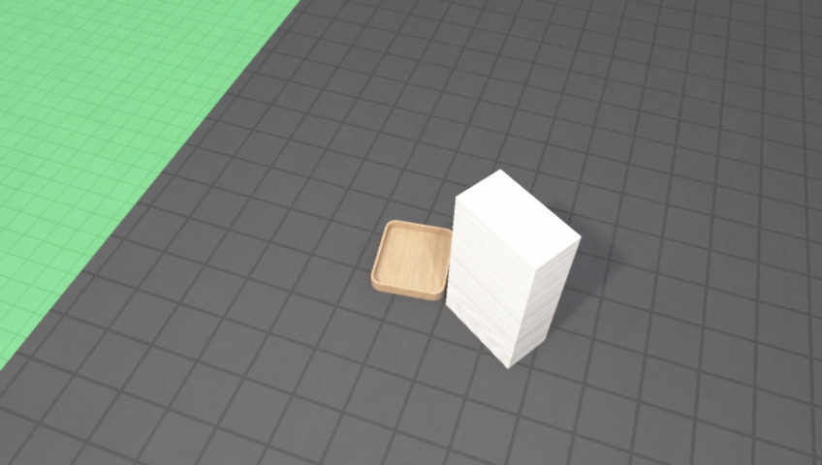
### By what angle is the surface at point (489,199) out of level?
0 deg

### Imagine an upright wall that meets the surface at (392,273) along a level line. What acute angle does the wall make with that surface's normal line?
0 deg

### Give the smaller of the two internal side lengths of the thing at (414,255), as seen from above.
5.6 centimetres

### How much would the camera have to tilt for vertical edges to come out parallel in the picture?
52 deg

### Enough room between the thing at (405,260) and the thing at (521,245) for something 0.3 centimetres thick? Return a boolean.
true

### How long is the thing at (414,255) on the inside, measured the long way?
6.3 centimetres

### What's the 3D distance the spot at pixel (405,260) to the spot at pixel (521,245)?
16.7 centimetres

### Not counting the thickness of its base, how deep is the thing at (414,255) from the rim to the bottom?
0.8 centimetres

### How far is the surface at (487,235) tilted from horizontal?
90 deg

